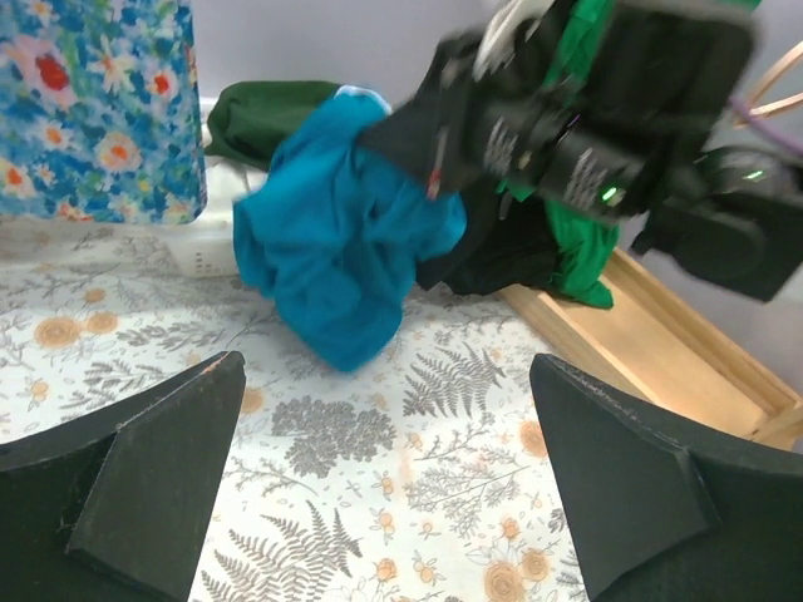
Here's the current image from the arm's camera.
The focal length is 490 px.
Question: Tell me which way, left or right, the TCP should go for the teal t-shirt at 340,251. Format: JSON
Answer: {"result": "left"}

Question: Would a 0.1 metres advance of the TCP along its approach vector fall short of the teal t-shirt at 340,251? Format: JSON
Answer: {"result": true}

